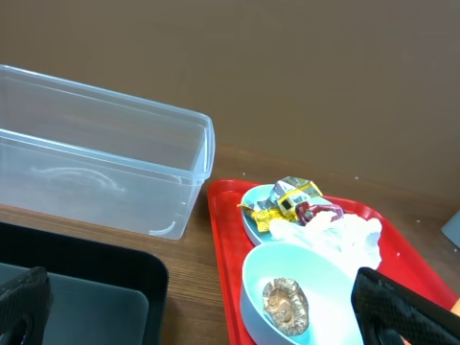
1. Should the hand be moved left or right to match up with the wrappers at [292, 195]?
The wrappers at [292, 195] are positioned to the gripper's right.
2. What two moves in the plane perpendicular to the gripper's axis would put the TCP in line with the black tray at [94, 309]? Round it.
To line the gripper up with the black tray at [94, 309] in its own frame, it should move 9 cm left and 14 cm down.
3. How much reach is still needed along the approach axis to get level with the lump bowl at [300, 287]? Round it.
Along where the gripper points, the separation between its tips and the lump bowl at [300, 287] is 14 cm.
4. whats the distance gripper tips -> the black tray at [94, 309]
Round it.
The Euclidean distance from the gripper fingertips to the black tray at [94, 309] is 20 cm.
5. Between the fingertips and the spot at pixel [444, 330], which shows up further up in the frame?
The fingertips are further up in the frame.
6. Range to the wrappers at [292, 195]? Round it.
The distance between the lens and the wrappers at [292, 195] is 41 cm.
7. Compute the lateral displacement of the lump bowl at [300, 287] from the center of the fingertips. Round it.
In the left-right direction, the lump bowl at [300, 287] is displaced from the claw by 9 cm right.
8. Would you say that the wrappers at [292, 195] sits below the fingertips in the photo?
No.
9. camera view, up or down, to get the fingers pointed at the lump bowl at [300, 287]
For pointing at the lump bowl at [300, 287], the required shift in the wrist image is down.
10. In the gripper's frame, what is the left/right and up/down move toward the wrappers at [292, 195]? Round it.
To line the gripper up with the wrappers at [292, 195] in its own frame, it should move 12 cm right and 14 cm down.
